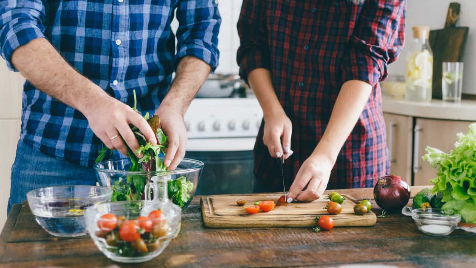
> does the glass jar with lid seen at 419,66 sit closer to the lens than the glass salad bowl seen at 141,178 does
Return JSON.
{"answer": false}
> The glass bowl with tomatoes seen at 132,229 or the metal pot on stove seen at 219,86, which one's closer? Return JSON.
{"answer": "glass bowl with tomatoes"}
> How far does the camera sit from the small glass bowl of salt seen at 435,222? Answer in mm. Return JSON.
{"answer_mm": 1452}
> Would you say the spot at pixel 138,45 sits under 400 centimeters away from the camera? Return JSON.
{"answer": true}
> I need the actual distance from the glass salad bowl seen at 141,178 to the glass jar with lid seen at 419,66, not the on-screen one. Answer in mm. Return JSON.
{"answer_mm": 1653}
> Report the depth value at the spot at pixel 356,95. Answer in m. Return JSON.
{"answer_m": 1.764}
